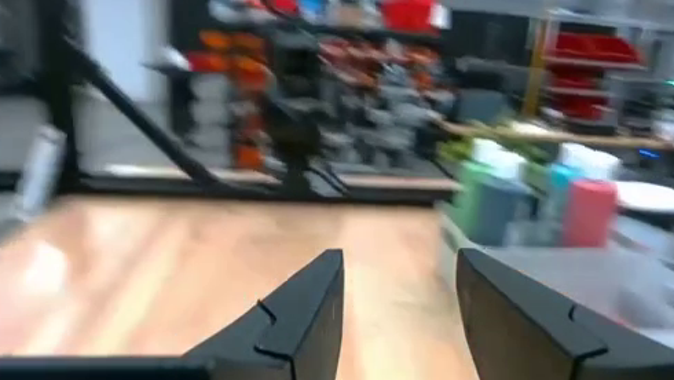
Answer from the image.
Query: Hey, which is nearer the camera, the surface at (277, 208) or the surface at (501, 102)?
Result: The surface at (277, 208)
Query: What's nearer the camera in this picture, the surface at (180, 103) or the surface at (517, 109)?
Result: The surface at (517, 109)
Query: depth from camera for the surface at (406, 216)
Result: Around 723 millimeters
